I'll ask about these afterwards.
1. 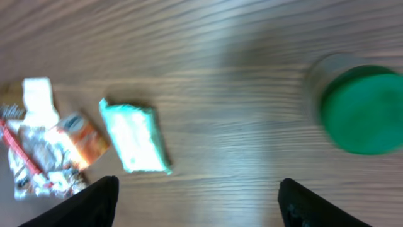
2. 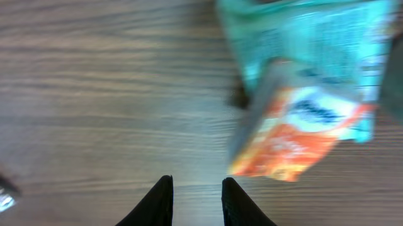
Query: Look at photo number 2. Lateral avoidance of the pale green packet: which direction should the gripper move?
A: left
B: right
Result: A
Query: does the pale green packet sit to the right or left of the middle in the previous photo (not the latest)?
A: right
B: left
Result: B
